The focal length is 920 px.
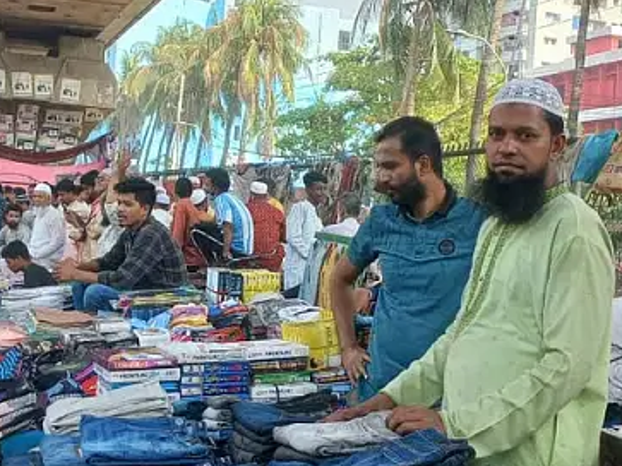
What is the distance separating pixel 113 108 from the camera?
14.2 metres

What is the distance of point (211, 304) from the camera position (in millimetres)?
5373

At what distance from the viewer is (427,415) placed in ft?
8.51

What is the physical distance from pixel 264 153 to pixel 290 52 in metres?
6.31

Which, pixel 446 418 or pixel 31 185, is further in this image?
pixel 31 185

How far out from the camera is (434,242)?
11.9 feet

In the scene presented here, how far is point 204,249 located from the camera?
9673mm

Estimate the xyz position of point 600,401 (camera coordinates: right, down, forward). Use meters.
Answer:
(0.83, 0.49, 2.73)

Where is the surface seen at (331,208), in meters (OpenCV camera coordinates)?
(0.29, -0.36, 13.40)

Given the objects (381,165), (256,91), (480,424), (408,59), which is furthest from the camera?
(256,91)

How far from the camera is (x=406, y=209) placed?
3.77m

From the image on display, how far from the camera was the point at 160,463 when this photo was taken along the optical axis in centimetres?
273

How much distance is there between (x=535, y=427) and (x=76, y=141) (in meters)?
12.8

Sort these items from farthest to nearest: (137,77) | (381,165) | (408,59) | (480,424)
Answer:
(137,77), (408,59), (381,165), (480,424)

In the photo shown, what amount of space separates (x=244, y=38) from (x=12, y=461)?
54.0 meters

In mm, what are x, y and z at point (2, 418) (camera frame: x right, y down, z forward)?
(-1232, 742, 3634)

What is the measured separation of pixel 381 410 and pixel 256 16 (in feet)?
178

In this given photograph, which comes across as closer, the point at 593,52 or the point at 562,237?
the point at 562,237

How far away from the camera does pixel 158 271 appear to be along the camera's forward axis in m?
6.20

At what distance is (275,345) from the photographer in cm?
396

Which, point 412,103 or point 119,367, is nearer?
point 119,367

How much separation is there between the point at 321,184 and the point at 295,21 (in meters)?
45.0

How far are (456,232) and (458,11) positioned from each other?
108 ft
